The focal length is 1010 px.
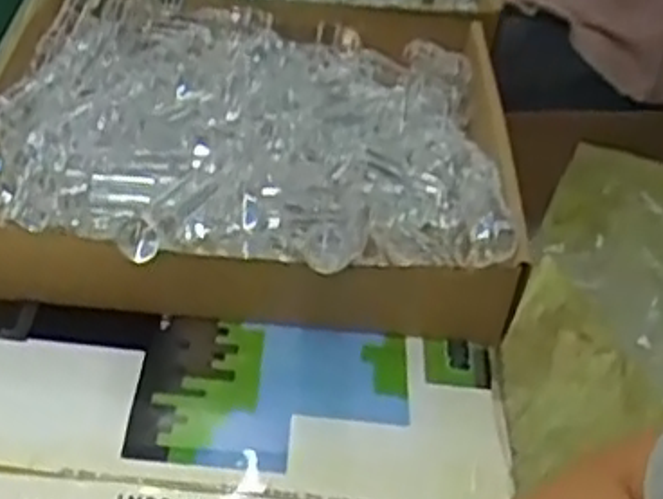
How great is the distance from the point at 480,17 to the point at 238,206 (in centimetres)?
28.9

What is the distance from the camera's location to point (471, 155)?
58.4 centimetres

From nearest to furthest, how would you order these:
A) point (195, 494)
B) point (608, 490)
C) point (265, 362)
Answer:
point (608, 490) < point (195, 494) < point (265, 362)

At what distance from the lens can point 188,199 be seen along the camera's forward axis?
519 mm

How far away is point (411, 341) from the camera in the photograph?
1.763 ft

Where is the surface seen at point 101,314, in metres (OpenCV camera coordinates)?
(-0.122, 0.034, 0.528)

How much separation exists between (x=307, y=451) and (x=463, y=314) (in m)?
0.114

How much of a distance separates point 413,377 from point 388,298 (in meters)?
0.043

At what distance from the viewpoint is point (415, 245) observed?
0.532 metres

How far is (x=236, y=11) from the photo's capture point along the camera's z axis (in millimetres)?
688

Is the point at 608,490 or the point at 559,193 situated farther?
the point at 559,193

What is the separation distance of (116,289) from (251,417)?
0.100m

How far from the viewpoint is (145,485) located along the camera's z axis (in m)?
0.449

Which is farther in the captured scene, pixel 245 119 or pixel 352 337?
pixel 245 119

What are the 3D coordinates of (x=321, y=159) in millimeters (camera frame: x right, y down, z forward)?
(-5, -46, 522)

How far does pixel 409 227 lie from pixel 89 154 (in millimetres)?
174

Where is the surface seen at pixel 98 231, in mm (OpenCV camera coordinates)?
(-123, -10, 524)

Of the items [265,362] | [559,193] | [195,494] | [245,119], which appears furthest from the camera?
[559,193]

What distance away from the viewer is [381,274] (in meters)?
0.504

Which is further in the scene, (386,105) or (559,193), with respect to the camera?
(559,193)

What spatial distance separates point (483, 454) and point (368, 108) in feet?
0.662

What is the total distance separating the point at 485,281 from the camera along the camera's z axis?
51.0cm

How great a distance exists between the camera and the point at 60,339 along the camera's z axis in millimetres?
511
